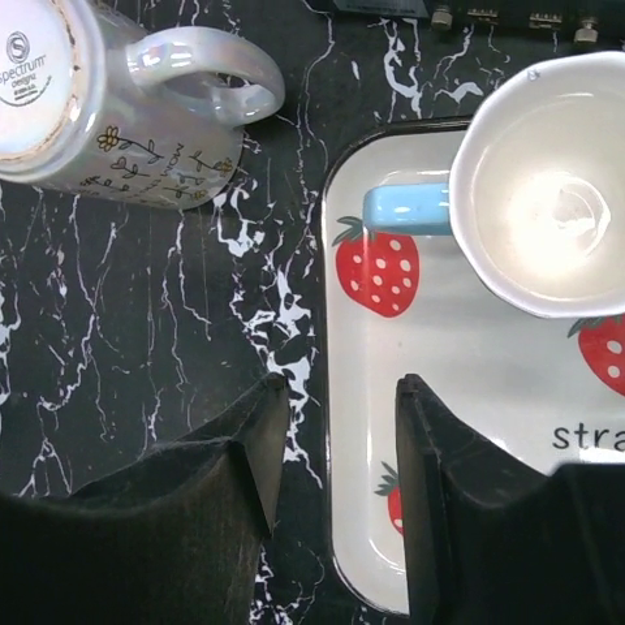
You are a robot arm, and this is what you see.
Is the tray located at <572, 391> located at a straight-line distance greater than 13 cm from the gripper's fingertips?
Yes.
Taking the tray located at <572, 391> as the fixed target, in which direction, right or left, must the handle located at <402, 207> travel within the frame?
Right.
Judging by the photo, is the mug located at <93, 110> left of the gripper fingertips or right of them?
Left.
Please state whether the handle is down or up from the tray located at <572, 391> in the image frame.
Up.
